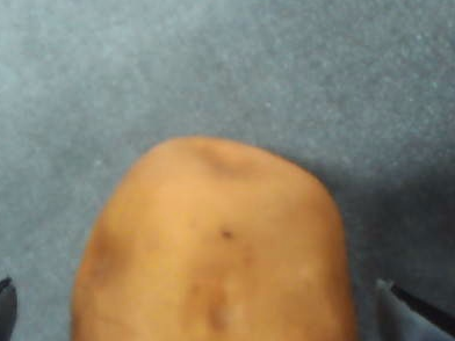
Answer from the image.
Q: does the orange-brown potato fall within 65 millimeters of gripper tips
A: yes
